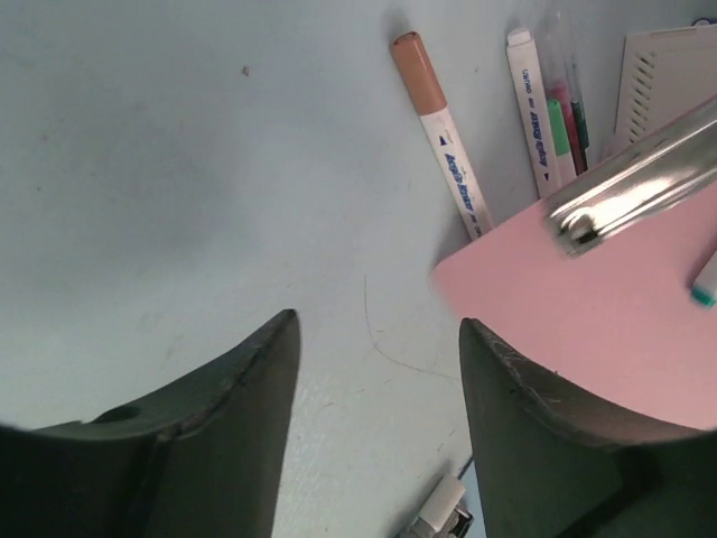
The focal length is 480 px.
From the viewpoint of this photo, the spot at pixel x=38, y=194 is 12.6 centimeters away.
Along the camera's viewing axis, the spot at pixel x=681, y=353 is 19.6 centimeters out.
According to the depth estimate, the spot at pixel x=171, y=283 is 15.3 centimeters from the camera.
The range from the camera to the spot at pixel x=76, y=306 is 13.8 centimeters.
